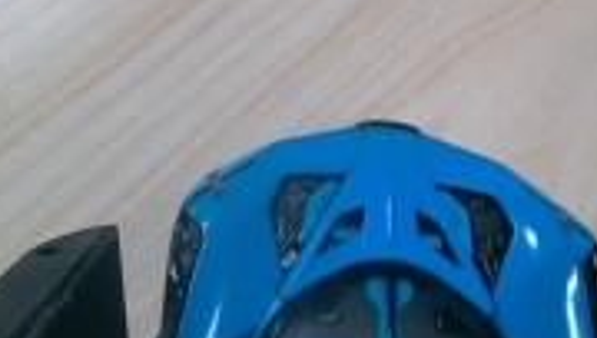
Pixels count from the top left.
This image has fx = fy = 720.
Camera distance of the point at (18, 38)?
6.2 inches or so.
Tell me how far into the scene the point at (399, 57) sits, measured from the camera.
Maybe 6.2 inches.
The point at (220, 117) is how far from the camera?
The camera is 5.8 inches from the point at (220, 117).
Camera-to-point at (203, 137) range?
I'd estimate 5.7 inches.
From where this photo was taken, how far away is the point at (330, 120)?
The camera is 5.8 inches from the point at (330, 120).
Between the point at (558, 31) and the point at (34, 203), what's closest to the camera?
Should be the point at (34, 203).
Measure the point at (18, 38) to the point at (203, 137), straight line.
Roughly 1.9 inches.
